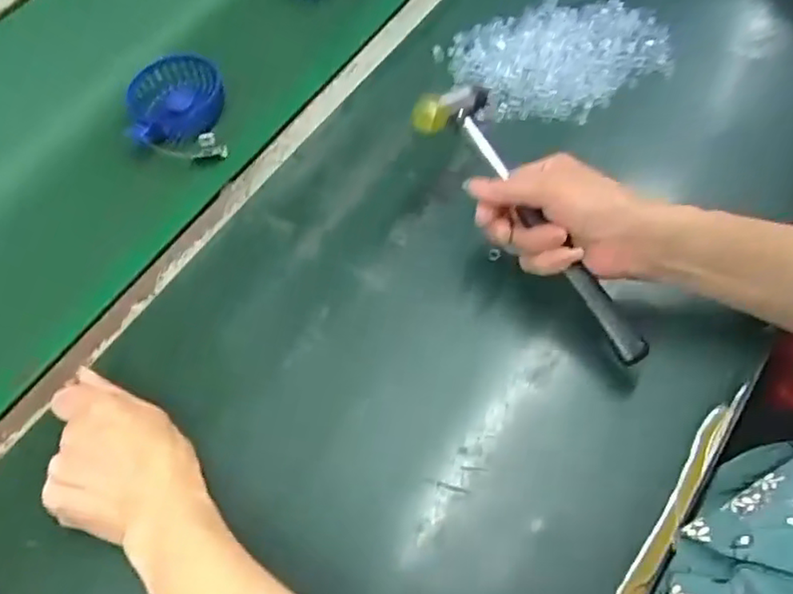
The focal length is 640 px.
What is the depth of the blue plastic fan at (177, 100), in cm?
61.4
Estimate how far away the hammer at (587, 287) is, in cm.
44.8
